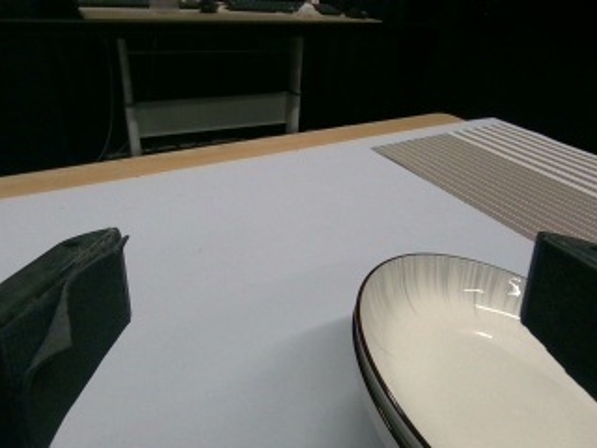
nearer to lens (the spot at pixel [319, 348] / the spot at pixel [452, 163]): the spot at pixel [319, 348]
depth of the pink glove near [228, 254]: can't see any pink glove
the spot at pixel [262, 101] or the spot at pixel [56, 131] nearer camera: the spot at pixel [56, 131]
